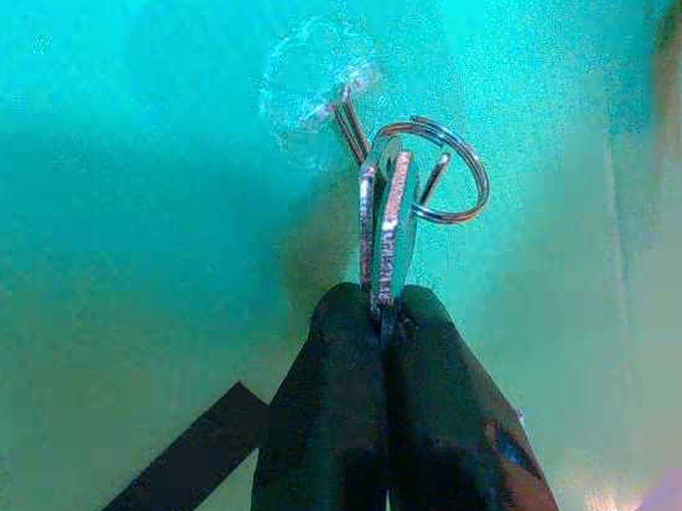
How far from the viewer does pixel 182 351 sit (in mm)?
90

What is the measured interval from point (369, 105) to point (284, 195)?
0.023 metres

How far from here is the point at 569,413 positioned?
165mm

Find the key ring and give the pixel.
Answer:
[445,173]

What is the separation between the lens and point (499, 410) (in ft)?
0.218

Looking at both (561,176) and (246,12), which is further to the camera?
(561,176)

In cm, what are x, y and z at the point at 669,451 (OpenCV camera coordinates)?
(15.6, 9.3, 23.7)

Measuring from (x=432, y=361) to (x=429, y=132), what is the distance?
0.160ft

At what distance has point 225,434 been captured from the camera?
0.100 metres

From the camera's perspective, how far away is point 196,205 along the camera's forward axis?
8.4 centimetres

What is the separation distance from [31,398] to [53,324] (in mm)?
13

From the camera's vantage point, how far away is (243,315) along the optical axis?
0.308 feet

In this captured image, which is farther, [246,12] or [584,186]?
[584,186]

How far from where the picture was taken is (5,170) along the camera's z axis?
0.069 m

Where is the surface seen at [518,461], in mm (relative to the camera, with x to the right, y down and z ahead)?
(22, 25, 61)

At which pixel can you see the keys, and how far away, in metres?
(387,222), 0.087 metres

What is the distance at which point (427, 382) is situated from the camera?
68 mm

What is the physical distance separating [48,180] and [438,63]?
0.237ft

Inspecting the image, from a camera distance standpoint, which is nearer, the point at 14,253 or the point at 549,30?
the point at 14,253
